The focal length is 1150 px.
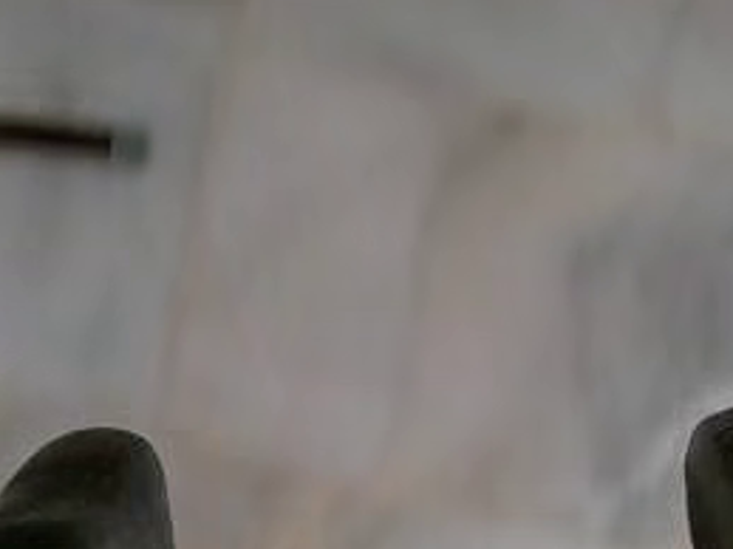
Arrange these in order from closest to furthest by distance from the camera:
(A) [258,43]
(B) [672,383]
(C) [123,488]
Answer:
1. (C) [123,488]
2. (B) [672,383]
3. (A) [258,43]

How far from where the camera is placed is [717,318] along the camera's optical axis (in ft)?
2.229

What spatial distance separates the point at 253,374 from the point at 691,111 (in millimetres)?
316

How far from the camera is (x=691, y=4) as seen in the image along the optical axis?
29.73 inches

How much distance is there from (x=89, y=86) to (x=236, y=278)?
0.646 feet

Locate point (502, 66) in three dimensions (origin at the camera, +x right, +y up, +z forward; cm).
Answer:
(8.7, 13.4, 76.1)

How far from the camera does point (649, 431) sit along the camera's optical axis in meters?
0.665

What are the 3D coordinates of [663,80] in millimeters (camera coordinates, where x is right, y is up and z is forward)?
(184, 120, 735)

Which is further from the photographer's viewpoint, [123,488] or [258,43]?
[258,43]

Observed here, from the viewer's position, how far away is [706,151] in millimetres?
713

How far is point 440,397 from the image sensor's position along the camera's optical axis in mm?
684

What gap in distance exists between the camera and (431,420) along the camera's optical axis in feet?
2.232

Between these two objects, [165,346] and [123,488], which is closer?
[123,488]

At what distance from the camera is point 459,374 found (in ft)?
2.253

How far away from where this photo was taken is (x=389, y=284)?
2.334 ft

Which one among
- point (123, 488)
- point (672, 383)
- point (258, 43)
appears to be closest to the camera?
point (123, 488)

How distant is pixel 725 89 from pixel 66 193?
0.437m

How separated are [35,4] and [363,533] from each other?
0.462 m

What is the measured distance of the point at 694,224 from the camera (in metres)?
0.698

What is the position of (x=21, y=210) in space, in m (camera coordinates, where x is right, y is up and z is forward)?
(-0.241, 0.043, 0.784)

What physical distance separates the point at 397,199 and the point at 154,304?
0.559 feet

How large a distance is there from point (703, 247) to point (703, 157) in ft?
0.192
